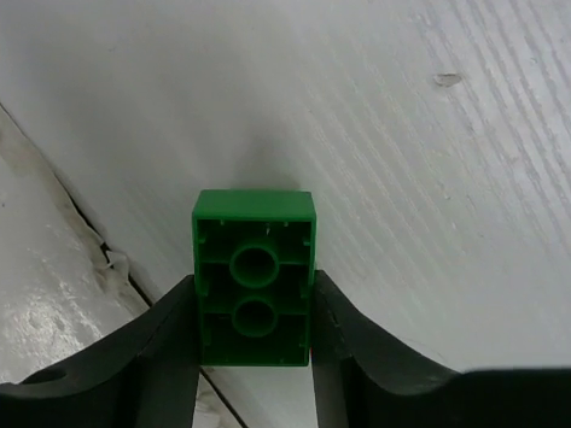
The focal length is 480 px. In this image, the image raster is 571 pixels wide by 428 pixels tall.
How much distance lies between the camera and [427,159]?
137 millimetres

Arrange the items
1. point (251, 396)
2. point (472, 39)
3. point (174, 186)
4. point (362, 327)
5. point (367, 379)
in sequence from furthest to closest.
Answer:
point (251, 396) → point (174, 186) → point (472, 39) → point (362, 327) → point (367, 379)

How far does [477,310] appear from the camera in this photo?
150 mm

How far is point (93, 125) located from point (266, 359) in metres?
0.087

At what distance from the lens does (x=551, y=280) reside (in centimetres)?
14.4

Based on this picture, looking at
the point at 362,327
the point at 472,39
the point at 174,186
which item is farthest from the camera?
the point at 174,186

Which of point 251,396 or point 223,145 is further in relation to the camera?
point 251,396

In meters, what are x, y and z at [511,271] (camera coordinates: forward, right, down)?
(0.145, 0.068, 0.018)

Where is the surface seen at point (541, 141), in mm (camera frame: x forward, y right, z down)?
(132, 70, -20)

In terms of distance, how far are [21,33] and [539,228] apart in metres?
0.161

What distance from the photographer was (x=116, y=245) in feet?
0.509

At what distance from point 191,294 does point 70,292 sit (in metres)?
0.060

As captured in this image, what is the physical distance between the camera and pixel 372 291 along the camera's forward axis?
0.151 metres

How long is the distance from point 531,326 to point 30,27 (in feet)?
0.577

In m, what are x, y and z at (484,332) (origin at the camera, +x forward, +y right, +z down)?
(0.152, 0.063, 0.038)

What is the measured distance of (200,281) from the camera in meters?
0.127

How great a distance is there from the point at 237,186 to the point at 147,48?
0.047 m

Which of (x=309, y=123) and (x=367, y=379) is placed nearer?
(x=367, y=379)

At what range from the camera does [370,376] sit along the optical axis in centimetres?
6.9

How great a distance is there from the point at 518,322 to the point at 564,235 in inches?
1.20

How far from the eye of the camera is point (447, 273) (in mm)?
147

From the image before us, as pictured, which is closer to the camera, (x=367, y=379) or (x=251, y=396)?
(x=367, y=379)

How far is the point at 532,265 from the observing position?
5.65 inches
